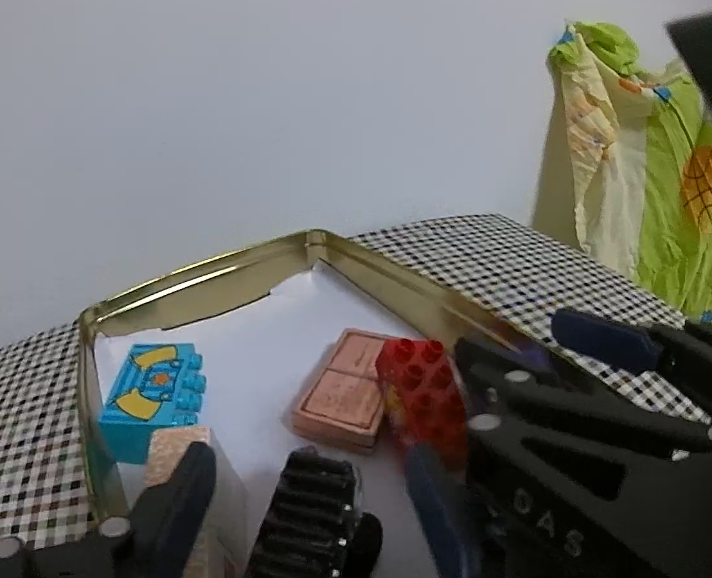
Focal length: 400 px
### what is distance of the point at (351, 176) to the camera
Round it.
~41 cm

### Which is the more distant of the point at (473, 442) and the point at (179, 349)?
the point at (179, 349)

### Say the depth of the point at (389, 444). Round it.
~18 cm

